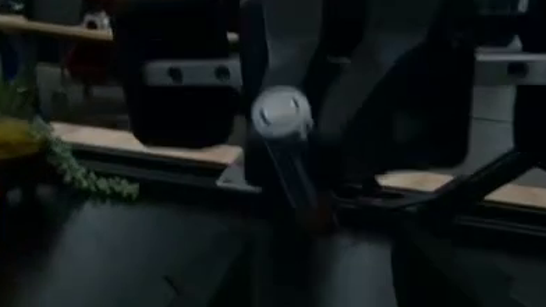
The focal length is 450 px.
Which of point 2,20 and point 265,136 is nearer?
point 265,136

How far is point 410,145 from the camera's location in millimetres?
127

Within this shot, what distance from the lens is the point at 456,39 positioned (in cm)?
13.3

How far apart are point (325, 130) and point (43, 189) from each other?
0.455 meters

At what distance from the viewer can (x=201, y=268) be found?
0.079 meters

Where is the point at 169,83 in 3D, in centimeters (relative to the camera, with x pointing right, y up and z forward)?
(-4.1, 2.8, 18.1)

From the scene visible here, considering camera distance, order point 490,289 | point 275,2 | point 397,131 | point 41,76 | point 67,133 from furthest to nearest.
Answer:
1. point 41,76
2. point 67,133
3. point 275,2
4. point 397,131
5. point 490,289

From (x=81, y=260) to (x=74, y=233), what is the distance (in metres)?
0.045

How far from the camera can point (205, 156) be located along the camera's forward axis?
0.560 m

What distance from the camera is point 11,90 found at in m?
0.445

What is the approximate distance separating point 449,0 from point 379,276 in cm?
28.2

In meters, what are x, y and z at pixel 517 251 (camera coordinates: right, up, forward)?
(0.230, -0.092, 0.419)

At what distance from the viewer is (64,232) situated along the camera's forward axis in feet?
1.304

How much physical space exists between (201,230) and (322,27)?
1.026ft

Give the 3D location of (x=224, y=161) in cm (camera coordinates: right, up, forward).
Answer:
(-5.9, -1.0, 55.5)

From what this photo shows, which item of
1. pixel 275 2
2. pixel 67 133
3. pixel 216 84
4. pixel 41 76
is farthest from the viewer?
pixel 41 76

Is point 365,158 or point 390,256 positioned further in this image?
point 390,256

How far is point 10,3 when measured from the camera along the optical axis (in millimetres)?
2928

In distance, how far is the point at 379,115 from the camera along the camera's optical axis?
106mm

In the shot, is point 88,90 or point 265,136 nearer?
point 265,136

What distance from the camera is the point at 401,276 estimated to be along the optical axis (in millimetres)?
95

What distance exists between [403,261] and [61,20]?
9.093ft

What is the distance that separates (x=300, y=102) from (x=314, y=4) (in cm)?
5.5
